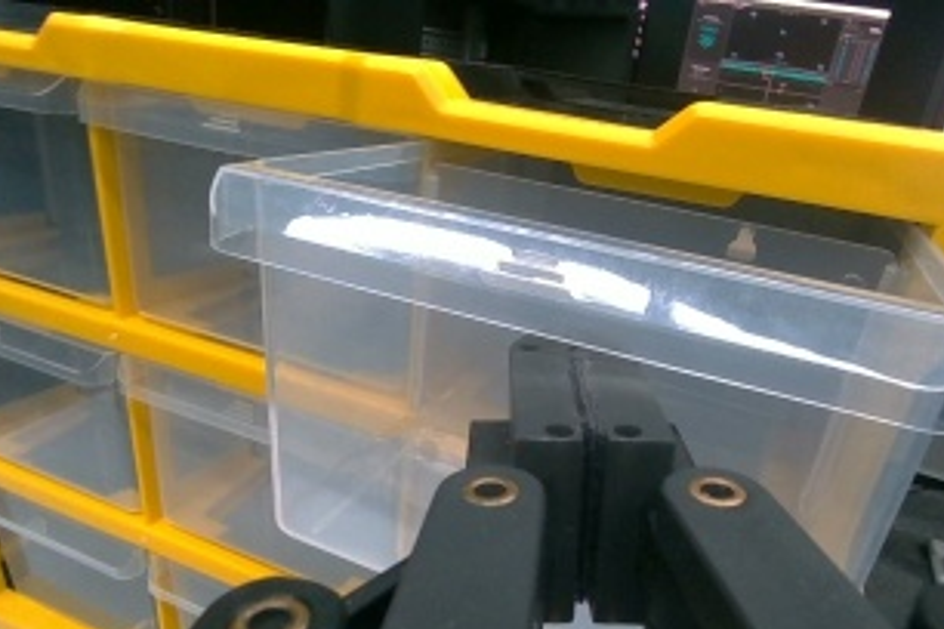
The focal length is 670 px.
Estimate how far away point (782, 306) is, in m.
0.086
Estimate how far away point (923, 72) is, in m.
1.176
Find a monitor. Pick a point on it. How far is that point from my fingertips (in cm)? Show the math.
Where the fingertips would meet: pixel (563, 421), depth ≈ 11.2 cm
Monitor: pixel (785, 47), depth ≈ 122.5 cm
Forward = object depth - fingertip depth = 122.5 - 11.2 = 111.3 cm
Right of the fingertips ≈ 49.9 cm
Down from the fingertips ≈ -60.5 cm
Total distance = √(forward² + right² + down²) = √(111.3² + 49.9² + (-60.5)²) = 136.2 cm
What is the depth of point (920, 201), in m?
0.132
